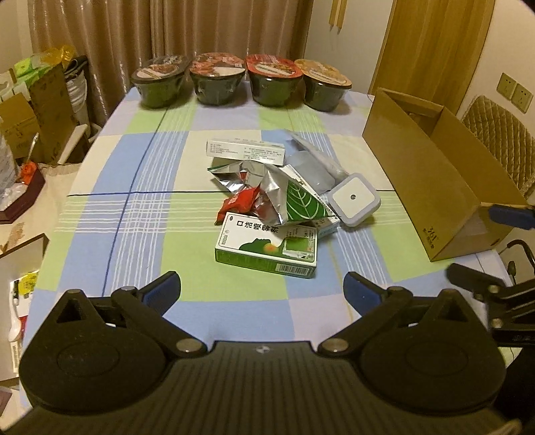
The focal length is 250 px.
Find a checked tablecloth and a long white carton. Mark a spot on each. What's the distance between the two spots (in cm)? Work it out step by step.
Checked tablecloth: at (134, 214), depth ~ 32.6 cm
Long white carton: at (246, 151), depth ~ 37.3 cm
Offset in the image plane ~ 18.7 cm
Depth offset = 37.3 - 32.6 = 4.7 cm
Straight-line distance = sqrt(offset in the image plane**2 + depth offset**2) = sqrt(18.7**2 + 4.7**2) = 19.3 cm
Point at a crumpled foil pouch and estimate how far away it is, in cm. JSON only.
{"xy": [284, 196], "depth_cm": 28.3}
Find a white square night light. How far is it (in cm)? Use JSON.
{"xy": [353, 197], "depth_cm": 33.9}
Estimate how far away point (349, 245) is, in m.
0.331
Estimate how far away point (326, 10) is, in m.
0.897
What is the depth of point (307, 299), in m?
0.274
